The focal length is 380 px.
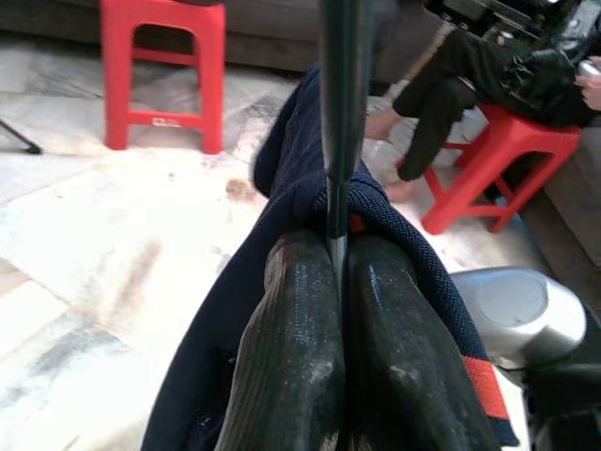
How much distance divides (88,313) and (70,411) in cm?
19.3

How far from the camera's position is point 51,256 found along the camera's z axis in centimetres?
85.5

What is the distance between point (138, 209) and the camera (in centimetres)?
99.0

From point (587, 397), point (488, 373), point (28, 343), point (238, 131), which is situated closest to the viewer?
point (488, 373)

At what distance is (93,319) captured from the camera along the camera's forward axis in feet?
2.685

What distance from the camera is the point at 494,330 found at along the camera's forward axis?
29.9cm

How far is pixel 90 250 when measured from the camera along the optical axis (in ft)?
2.921

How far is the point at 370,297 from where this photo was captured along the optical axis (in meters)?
0.065

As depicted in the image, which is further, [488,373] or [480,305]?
[480,305]

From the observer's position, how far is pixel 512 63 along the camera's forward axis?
2.919ft

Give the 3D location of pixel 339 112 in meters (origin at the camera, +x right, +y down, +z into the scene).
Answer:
(0.006, -0.020, 0.065)

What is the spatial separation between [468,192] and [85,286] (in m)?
1.065

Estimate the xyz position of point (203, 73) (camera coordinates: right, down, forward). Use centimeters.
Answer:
(-26.2, -40.5, 99.6)

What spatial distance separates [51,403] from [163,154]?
2.230ft

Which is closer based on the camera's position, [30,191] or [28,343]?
[28,343]

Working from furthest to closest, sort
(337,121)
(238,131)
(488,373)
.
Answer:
(238,131) > (488,373) > (337,121)

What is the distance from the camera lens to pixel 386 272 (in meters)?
0.071

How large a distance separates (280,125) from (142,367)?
0.732 m

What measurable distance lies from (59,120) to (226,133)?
1.545 feet

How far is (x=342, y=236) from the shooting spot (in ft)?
0.260

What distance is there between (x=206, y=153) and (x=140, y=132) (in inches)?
7.91

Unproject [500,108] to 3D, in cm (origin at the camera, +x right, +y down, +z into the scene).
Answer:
(52.6, -31.9, 101.1)

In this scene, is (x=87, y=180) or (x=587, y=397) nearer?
(x=587, y=397)
